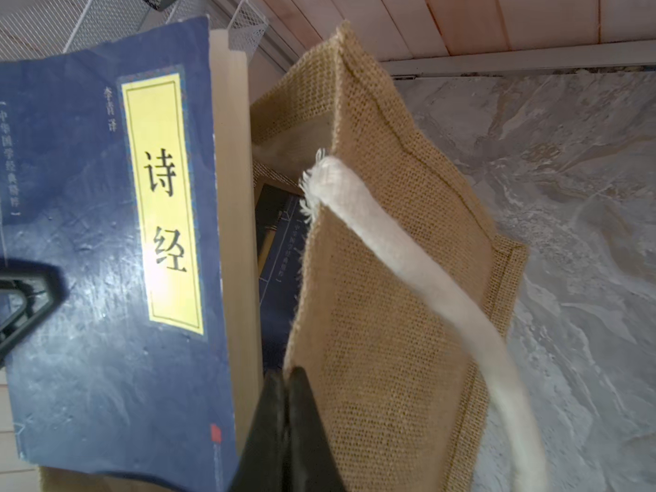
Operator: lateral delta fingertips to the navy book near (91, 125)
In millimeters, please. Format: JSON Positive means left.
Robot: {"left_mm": 75}
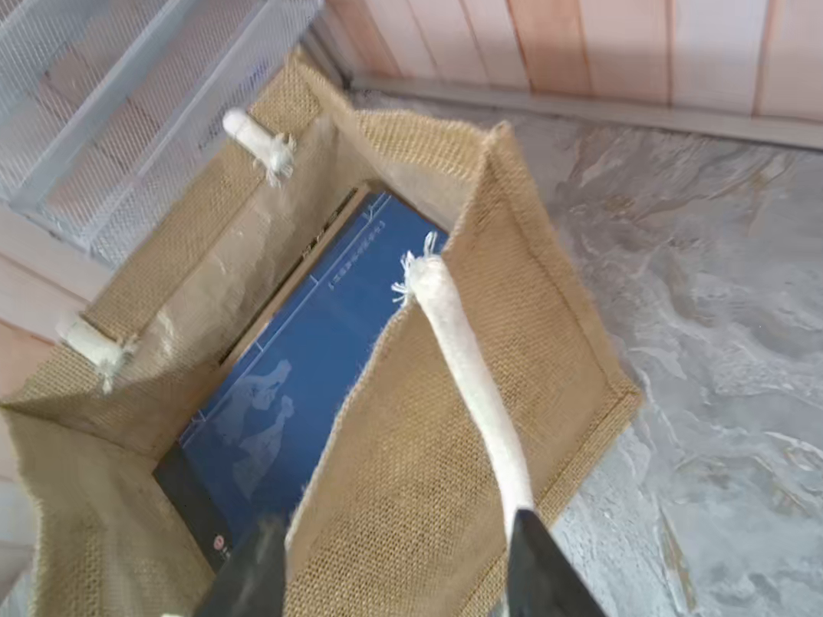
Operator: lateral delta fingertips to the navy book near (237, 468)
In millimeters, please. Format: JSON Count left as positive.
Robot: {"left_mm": 91}
